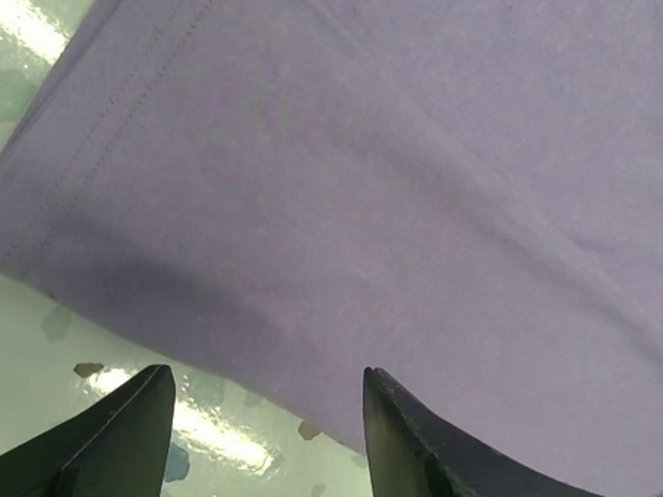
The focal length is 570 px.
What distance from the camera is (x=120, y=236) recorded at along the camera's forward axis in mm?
176

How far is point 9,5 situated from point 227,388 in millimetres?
135

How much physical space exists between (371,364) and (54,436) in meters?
0.145

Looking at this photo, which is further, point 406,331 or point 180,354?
point 406,331

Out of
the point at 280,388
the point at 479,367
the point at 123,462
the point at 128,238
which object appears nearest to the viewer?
the point at 123,462

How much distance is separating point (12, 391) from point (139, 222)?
6.6cm

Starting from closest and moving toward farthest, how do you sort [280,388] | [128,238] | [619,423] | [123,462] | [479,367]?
[123,462] < [128,238] < [280,388] < [479,367] < [619,423]

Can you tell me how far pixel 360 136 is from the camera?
0.203m

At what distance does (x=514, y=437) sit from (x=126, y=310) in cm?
18.0

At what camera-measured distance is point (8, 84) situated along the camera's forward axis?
0.157 m

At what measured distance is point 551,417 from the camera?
26.4cm

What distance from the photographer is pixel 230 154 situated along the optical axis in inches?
7.30

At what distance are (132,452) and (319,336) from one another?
4.38 inches

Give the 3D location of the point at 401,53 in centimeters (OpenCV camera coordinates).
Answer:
(2.4, -6.8, 20.6)

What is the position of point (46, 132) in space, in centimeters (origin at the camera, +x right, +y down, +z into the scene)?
(-8.3, -3.4, 16.3)

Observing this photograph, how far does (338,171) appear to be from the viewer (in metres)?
0.202

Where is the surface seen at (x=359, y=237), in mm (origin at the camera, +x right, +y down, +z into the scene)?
(10, -4, 210)

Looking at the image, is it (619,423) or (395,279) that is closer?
(395,279)

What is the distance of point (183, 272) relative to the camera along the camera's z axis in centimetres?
18.5

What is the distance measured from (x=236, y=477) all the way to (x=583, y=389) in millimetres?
167

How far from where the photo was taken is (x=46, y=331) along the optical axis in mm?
171

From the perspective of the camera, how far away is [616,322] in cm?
27.1

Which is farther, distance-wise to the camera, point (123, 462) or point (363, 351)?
point (363, 351)
